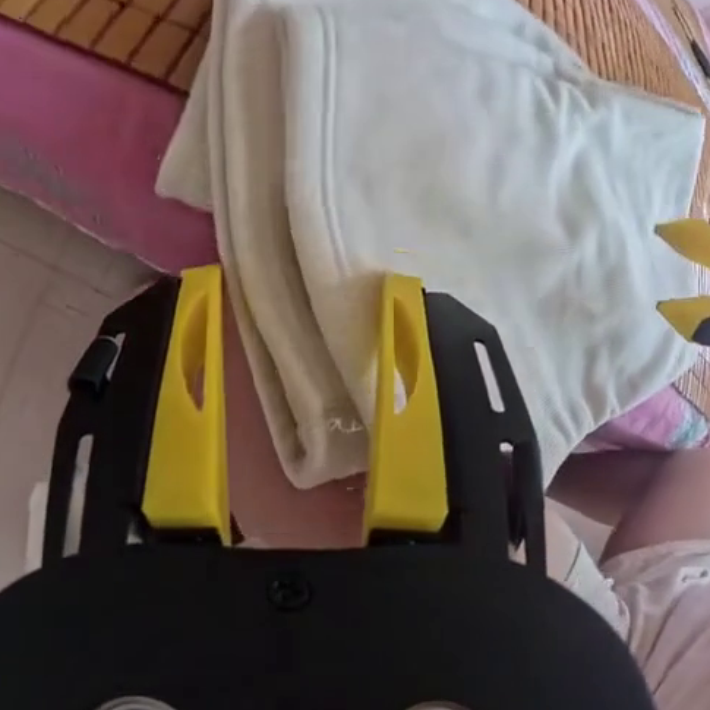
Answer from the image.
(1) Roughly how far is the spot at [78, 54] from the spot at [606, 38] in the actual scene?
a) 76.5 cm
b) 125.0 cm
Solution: a
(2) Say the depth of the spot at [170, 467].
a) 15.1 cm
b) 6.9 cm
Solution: b
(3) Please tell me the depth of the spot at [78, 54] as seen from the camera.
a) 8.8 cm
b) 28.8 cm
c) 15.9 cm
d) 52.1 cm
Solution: c
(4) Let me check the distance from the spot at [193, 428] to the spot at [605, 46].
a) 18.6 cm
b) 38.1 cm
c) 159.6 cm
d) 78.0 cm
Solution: d
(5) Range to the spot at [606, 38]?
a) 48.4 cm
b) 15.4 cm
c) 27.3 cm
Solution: a
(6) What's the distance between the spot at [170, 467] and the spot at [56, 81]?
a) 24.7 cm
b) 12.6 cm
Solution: a
